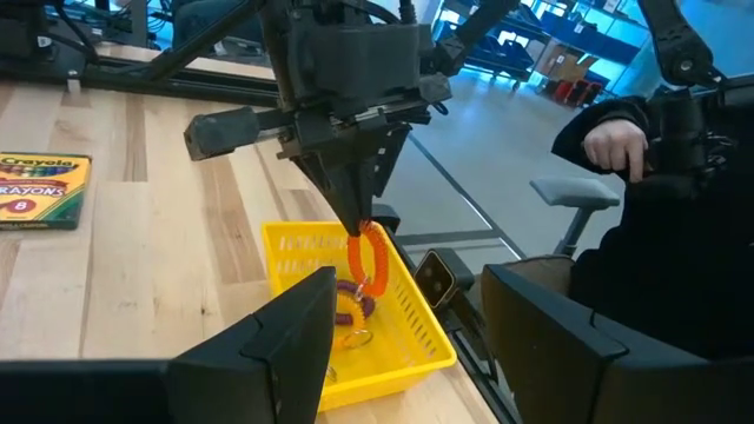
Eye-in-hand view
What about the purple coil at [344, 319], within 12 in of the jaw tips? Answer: yes
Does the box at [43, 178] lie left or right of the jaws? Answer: To line up with the box at [43, 178], the gripper must shift left.
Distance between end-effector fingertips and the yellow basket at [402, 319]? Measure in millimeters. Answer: Distance from the claw tips to the yellow basket at [402, 319] is estimated at 218 mm.
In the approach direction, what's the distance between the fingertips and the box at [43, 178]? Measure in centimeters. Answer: In the gripper's forward direction, the gap from the tips to the box at [43, 178] measures 23.5 cm.
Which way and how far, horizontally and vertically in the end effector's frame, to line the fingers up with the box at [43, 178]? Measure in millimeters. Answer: Aligning the claw with the box at [43, 178] in gripper coordinates takes 316 mm to the left and 30 mm down.
